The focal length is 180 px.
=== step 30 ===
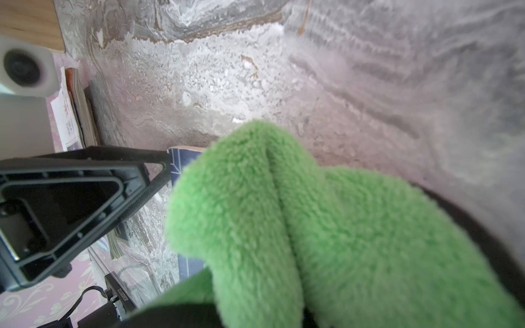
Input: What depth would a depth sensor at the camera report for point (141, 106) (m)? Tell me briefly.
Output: The camera sees point (141, 106) at a depth of 0.187 m.
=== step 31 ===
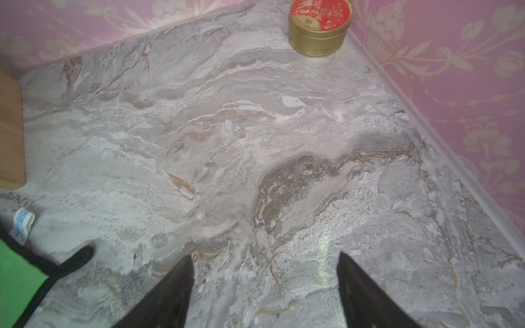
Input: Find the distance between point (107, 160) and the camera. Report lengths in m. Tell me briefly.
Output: Measured from the camera, point (107, 160) is 0.262 m away.
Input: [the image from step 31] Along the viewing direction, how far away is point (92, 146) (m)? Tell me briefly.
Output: In camera coordinates, point (92, 146) has a depth of 0.272 m.
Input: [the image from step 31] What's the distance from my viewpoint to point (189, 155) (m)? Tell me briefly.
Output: Measured from the camera, point (189, 155) is 0.260 m away.
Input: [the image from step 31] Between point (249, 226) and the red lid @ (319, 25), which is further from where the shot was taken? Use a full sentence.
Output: Between the red lid @ (319, 25) and point (249, 226), the object deeper in the scene is the red lid @ (319, 25).
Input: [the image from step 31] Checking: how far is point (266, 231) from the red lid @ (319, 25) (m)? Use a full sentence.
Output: The red lid @ (319, 25) lies at a distance from point (266, 231) of about 0.303 m.
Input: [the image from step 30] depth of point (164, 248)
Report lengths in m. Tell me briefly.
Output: Point (164, 248) lies at roughly 0.209 m from the camera.
